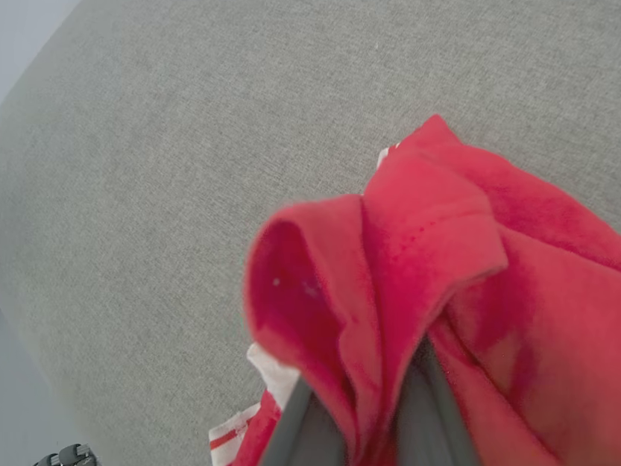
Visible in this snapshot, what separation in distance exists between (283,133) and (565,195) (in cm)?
14.6

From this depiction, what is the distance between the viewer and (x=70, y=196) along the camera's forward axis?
0.30 meters

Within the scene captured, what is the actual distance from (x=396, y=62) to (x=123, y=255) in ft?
0.67

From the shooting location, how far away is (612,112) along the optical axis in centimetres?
13.4

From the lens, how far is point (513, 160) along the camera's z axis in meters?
0.15

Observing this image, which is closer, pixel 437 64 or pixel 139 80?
pixel 437 64

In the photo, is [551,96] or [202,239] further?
[202,239]

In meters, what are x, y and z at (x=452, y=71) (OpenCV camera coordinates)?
(0.071, -0.081, 0.173)

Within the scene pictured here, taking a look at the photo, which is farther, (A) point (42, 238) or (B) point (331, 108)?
(A) point (42, 238)

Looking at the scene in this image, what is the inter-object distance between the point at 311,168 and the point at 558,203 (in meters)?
0.12

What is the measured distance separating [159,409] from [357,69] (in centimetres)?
21.3

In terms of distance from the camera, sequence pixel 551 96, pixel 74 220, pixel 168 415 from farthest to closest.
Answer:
pixel 74 220, pixel 168 415, pixel 551 96

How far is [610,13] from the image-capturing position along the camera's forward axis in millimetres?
149

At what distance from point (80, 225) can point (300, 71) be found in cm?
19.1

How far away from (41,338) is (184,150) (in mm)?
172

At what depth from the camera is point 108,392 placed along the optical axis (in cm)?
23.4

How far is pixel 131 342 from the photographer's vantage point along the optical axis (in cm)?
23.0

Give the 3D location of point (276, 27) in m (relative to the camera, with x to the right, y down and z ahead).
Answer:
(-0.022, -0.135, 0.243)

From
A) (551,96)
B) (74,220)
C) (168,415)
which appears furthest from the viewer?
(74,220)

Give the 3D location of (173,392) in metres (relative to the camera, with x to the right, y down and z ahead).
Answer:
(-0.071, 0.084, 0.206)

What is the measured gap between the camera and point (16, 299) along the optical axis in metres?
0.31

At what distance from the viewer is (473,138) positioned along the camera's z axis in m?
0.16

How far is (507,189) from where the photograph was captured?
0.409 ft
